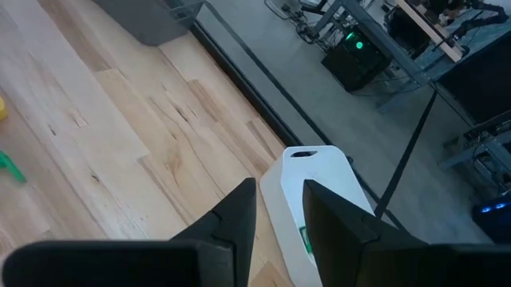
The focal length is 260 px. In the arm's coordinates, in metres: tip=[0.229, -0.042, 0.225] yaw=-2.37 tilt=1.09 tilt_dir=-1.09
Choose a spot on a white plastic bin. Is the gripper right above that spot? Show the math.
White plastic bin: pixel (318, 163)
Going straight down, the gripper lands at: (156, 281)
Offset right in the image ≈ 0.219 m
Offset up in the image ≈ 0.195 m
Image right, in the arm's axes = (cos(yaw), sin(yaw)) = (cos(-2.37), sin(-2.37)) = (-0.717, -0.697)
Image up, in the arm's axes = (-sin(yaw), cos(yaw)) = (0.697, -0.717)
Move = offset right · image right + offset up · image up = 0.219 · (-0.717, -0.697) + 0.195 · (0.697, -0.717) = (-0.021, -0.292) m
Target = tip + move = (0.229, -0.042) + (-0.021, -0.292) = (0.208, -0.334) m
Length of the move = √((-0.021)² + (-0.292)²) = 0.293 m
Lined up (within 0.02 m)? 0.293 ≥ 0.02, so no
